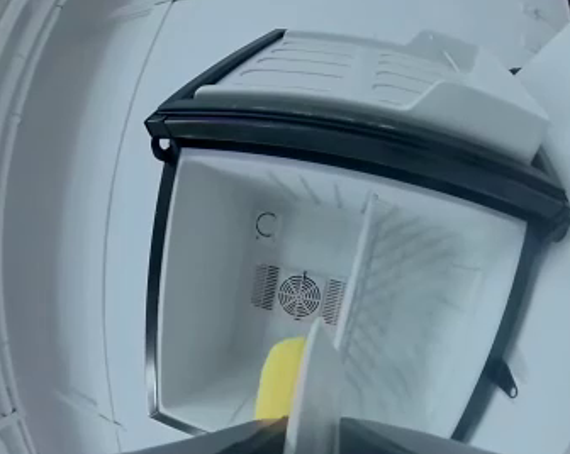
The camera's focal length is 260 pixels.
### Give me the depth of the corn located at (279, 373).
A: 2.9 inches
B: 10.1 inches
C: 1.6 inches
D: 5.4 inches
D

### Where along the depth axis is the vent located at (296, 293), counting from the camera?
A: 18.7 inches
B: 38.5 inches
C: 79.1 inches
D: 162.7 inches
A

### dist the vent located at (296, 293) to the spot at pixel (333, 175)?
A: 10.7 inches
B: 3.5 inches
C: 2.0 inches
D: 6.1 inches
A

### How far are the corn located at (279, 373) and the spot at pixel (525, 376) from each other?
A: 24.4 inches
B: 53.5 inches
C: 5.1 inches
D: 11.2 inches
D

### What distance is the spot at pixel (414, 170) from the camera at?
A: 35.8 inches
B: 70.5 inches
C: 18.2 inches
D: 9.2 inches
D

